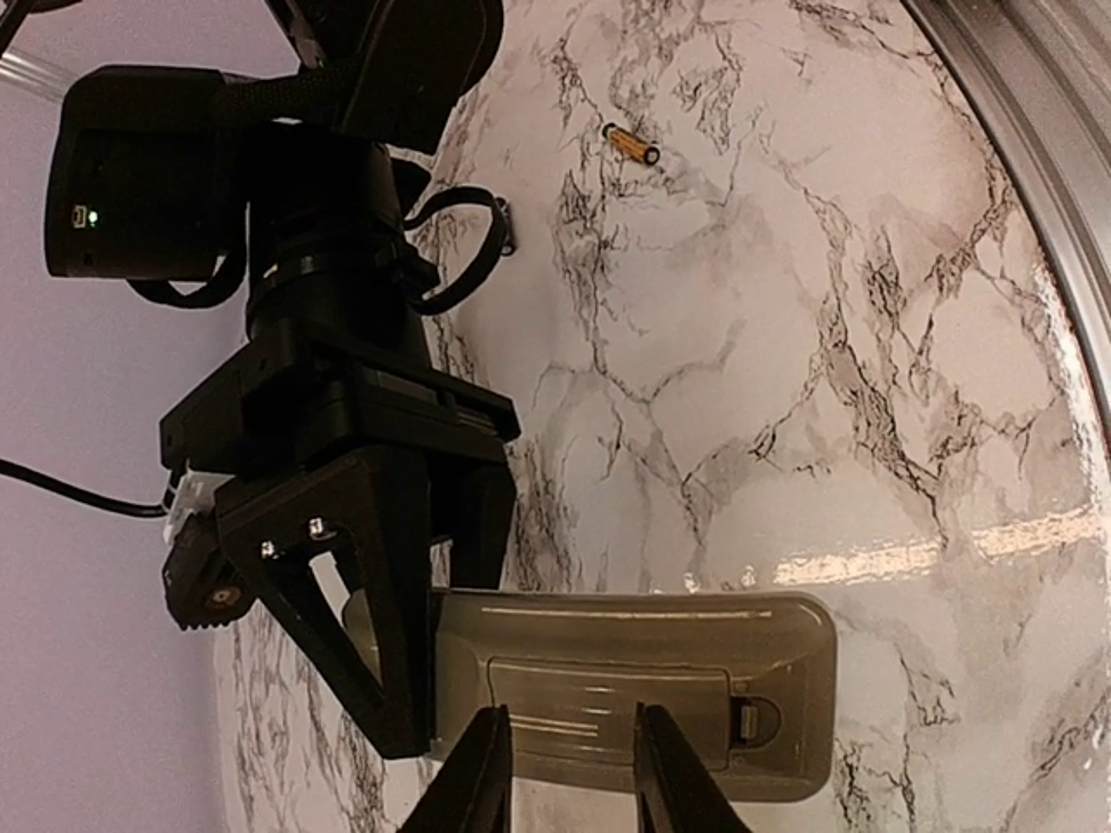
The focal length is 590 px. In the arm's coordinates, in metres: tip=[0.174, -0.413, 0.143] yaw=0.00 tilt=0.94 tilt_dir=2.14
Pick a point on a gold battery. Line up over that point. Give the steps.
Gold battery: pixel (622, 139)
Where the gripper would land: (791, 663)
Offset right in the image ≈ -0.046 m
Offset up in the image ≈ 0.262 m
Image right, in the arm's axes = (cos(yaw), sin(yaw)) = (cos(0.00), sin(0.00)) = (1.000, 0.000)
Image up, in the arm's axes = (-sin(yaw), cos(yaw)) = (0.000, 1.000)
Move = offset right × image right + offset up × image up = -0.046 × (1.000, 0.000) + 0.262 × (0.000, 1.000) = (-0.046, 0.262) m
Target = tip + move = (0.174, -0.413) + (-0.046, 0.262) = (0.128, -0.151) m
Length of the move = √((-0.046)² + 0.262²) = 0.266 m
Already lined up (within 0.02 m)? 0.266 ≥ 0.02, so no
